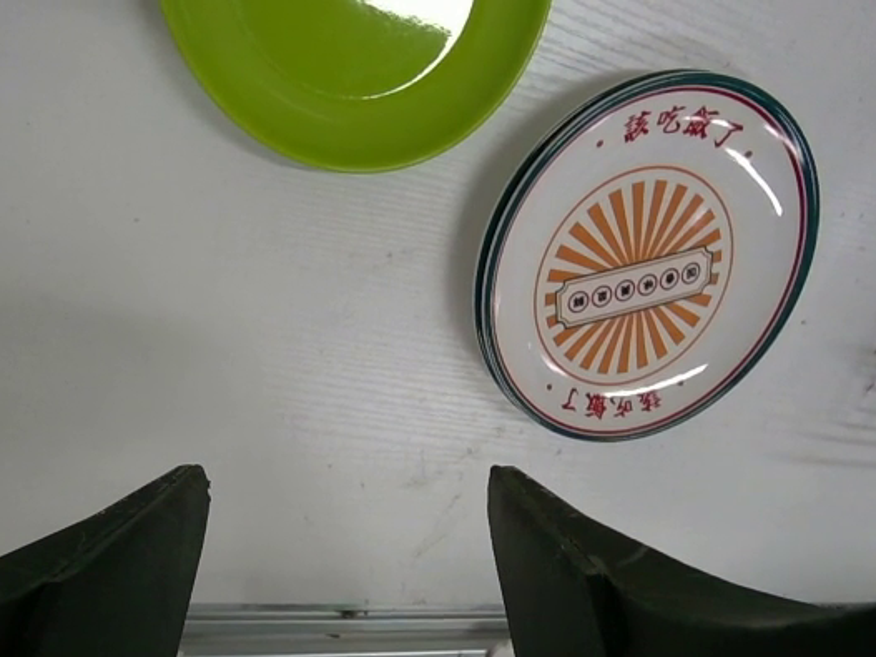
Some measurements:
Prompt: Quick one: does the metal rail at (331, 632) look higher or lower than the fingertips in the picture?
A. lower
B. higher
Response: A

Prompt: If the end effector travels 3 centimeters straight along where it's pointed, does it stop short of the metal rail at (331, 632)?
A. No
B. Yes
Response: B

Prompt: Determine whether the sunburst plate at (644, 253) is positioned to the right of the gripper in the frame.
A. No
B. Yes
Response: B

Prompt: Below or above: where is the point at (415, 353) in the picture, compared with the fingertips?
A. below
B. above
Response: B

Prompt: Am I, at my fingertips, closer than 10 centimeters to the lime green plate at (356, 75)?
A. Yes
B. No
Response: B

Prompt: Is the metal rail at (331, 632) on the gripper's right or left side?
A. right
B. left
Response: B

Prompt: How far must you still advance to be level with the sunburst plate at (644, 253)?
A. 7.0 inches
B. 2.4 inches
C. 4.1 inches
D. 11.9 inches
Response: A

